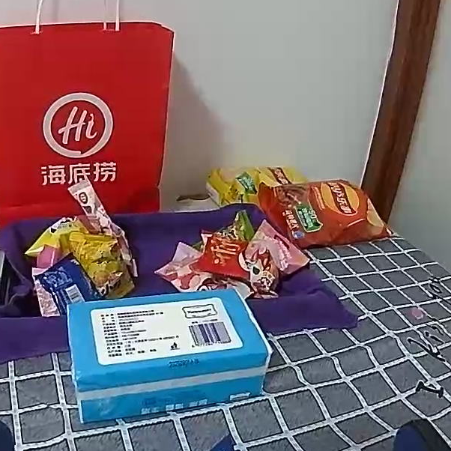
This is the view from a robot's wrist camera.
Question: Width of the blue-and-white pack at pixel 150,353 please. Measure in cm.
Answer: 10.0 cm.

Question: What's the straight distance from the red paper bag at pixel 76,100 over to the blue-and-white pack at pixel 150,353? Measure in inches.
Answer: 12.8 in.

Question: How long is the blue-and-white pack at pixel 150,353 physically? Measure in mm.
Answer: 154 mm.

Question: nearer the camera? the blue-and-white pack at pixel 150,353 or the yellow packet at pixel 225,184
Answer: The blue-and-white pack.

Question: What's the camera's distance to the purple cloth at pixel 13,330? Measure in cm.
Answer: 39.1 cm.

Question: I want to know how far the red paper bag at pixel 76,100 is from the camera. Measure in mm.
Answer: 490 mm.

